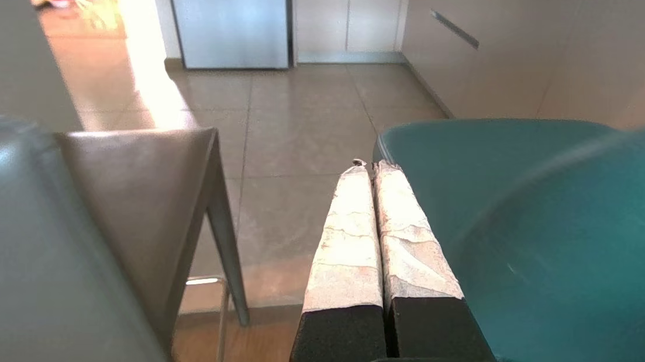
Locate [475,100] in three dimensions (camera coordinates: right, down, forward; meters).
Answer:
(0.609, -0.320, 1.486)

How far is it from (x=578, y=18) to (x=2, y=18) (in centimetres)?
139.3

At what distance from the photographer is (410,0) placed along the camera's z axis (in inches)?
84.16

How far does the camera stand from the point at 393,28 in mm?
2268

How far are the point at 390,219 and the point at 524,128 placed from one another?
1.855 ft

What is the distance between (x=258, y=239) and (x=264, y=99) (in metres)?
1.002

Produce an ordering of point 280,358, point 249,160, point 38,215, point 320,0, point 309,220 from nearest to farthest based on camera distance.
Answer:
point 38,215 → point 280,358 → point 309,220 → point 249,160 → point 320,0

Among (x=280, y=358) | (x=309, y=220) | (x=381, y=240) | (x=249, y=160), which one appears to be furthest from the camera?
(x=249, y=160)

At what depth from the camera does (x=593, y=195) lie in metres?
0.202

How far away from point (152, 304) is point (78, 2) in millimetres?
3791

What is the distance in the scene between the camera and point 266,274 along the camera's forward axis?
1093mm

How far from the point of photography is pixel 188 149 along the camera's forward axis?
0.573m

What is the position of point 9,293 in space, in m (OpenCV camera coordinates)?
(-0.180, 0.065, 0.220)

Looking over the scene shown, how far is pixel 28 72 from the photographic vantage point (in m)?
1.000

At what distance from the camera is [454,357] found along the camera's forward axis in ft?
0.218

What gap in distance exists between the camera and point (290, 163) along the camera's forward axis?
5.066 ft

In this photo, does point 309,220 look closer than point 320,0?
Yes

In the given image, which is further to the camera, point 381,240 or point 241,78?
point 241,78

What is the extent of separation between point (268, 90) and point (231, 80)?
23.9 centimetres

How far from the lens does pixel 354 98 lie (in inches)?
79.47

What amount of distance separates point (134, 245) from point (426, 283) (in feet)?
1.335

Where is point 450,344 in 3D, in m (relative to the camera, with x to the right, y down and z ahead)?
(0.024, 0.031, 0.069)

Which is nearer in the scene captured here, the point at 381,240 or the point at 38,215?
the point at 381,240
